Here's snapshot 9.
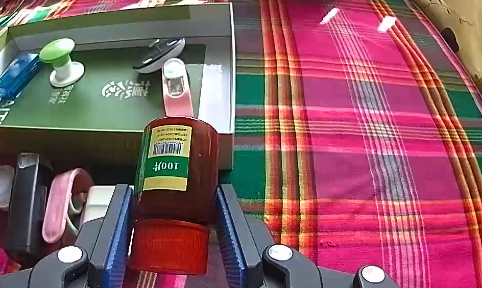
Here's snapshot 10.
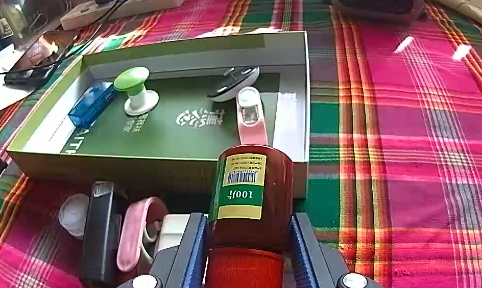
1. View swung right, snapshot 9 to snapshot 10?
No.
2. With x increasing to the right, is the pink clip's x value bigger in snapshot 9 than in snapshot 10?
No.
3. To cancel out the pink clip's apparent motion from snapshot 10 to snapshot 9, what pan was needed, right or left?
Left.
